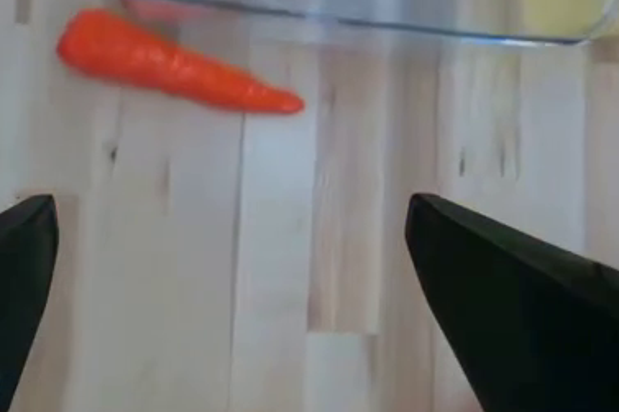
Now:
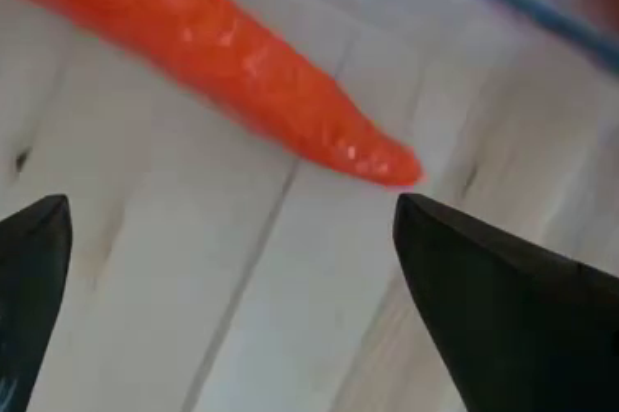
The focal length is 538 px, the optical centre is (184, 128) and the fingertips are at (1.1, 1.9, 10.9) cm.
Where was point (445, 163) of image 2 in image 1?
[317, 95]
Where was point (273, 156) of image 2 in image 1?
[231, 116]
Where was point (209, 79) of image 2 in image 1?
[185, 89]
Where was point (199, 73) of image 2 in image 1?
[179, 87]
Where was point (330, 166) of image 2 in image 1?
[259, 112]
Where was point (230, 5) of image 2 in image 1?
[183, 53]
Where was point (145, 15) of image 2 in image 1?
[146, 69]
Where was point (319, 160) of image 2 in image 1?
[252, 111]
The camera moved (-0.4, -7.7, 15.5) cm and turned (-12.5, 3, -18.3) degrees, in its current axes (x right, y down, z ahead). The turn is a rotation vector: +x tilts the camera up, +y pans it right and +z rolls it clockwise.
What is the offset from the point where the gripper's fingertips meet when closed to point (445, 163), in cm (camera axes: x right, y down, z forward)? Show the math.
In image 1: (317, 95)
Lens distortion: small
Corrected for the turn = (317, 95) rotated by (12.5, -3, 18.3) degrees = (314, 17)
Disparity in y = 17 - 163 = -146 px
Pixels from centre = 17 - 128 = -111 px
Depth = (focal length * move down - pixels from centre * move ahead) / disparity = (538 * (-7.7) - (-111) * 15.5) / (-146) = (-4142.6 - (-1720.5)) / (-146) = -2422.1 / (-146) = 16.6 cm
Right of the camera = (x - centre x) * depth / focal length = (445 - 184) * 16.6 / 538 = 8.1 cm
Down from the camera = (y - centre y) * depth / focal length = (163 - 128) * 16.6 / 538 = 1.1 cm
From the fingertips = (right, down, depth) - fingertips = (8.1, 1.1, 16.6) - (1.1, 1.9, 10.9) = (7.0, -0.8, 5.7) cm
Between the fingers? no
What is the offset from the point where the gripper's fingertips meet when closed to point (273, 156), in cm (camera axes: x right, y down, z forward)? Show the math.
In image 1: (231, 116)
Lens distortion: small
Corrected for the turn = (231, 116) rotated by (12.5, -3, 18.3) degrees = (224, 10)
Disparity in y = 10 - 156 = -146 px
Pixels from centre = 10 - 128 = -118 px
Depth = (focal length * move down - pixels from centre * move ahead) / disparity = (538 * (-7.7) - (-118) * 15.5) / (-146) = (-4142.6 - (-1829)) / (-146) = -2313.6 / (-146) = 15.8 cm
Right of the camera = (x - centre x) * depth / focal length = (273 - 184) * 15.8 / 538 = 2.6 cm
Down from the camera = (y - centre y) * depth / focal length = (156 - 128) * 15.8 / 538 = 0.8 cm
From the fingertips = (right, down, depth) - fingertips = (2.6, 0.8, 15.8) - (1.1, 1.9, 10.9) = (1.5, -1.1, 4.9) cm
Between the fingers? no
